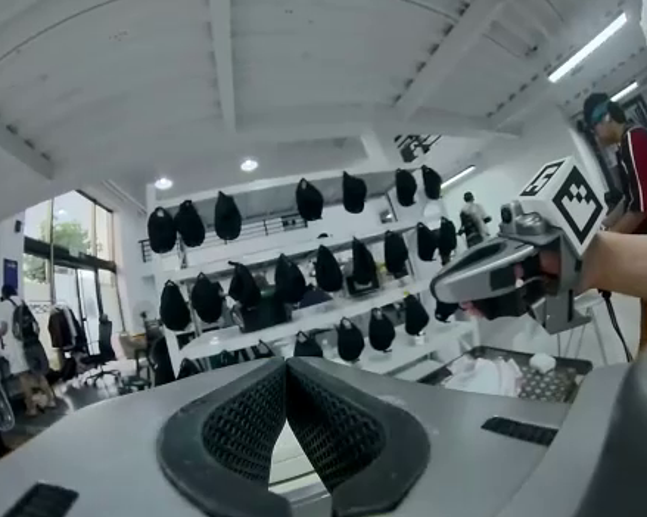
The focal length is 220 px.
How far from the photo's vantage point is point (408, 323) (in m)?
1.387

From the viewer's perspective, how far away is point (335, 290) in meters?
1.252

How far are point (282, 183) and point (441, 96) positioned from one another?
260.9 cm

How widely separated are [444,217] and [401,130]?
150.3 centimetres

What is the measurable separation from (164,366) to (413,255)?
2174 millimetres

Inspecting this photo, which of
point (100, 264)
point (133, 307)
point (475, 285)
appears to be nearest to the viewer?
point (475, 285)

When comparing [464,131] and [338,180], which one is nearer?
[338,180]

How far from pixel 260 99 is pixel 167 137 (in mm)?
948

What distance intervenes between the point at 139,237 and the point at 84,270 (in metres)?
2.572

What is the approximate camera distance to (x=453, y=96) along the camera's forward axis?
7.841 ft

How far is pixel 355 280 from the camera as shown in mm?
1323

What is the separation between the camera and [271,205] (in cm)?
161.5

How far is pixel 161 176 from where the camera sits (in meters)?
4.139

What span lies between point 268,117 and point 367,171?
1184mm

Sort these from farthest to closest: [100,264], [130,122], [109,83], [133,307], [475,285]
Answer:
[133,307] → [100,264] → [130,122] → [109,83] → [475,285]

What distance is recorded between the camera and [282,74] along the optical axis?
1513 mm

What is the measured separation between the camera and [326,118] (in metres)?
2.066

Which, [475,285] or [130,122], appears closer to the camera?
[475,285]

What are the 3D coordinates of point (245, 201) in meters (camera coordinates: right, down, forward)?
(-0.506, -0.382, 1.373)

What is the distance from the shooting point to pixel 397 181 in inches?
60.26

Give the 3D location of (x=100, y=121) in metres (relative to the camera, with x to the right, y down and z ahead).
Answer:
(-1.776, -1.148, 1.082)

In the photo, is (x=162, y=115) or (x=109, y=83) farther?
(x=162, y=115)

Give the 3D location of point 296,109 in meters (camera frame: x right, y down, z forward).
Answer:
(-0.220, -1.504, 1.983)
